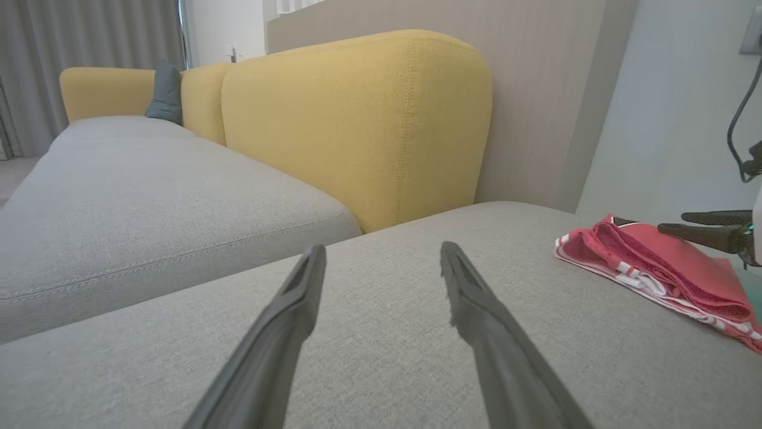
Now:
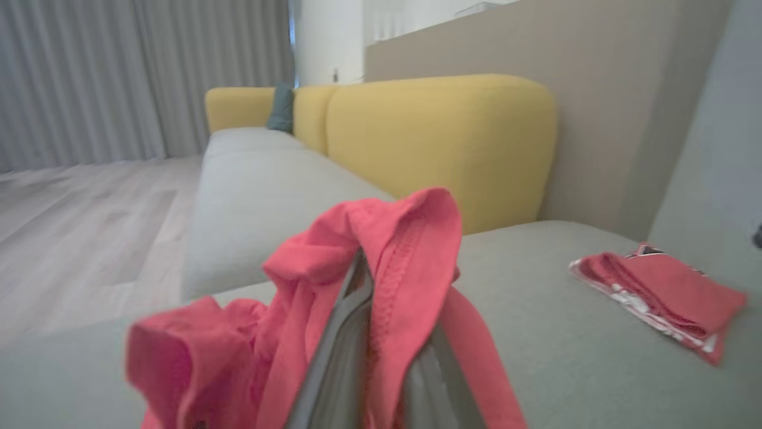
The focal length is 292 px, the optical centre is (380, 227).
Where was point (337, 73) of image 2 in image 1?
[235, 54]
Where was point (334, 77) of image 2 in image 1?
[232, 58]
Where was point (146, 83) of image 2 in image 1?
out of view
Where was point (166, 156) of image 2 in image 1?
[10, 156]
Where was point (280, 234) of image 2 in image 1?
[124, 238]
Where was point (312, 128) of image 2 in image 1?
[204, 113]
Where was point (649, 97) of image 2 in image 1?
[586, 60]
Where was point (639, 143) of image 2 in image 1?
[578, 111]
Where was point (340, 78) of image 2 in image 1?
[239, 59]
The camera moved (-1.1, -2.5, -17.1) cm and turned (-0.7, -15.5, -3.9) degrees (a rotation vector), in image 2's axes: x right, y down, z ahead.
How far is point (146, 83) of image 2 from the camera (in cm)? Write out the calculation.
Match in image 1: out of view, so can't triangulate
Depth ≈ 273.3 cm
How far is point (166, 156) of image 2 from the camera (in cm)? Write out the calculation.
Match in image 1: (10, 156)
Lens distortion: too large to triangulate
Depth ≈ 305.2 cm
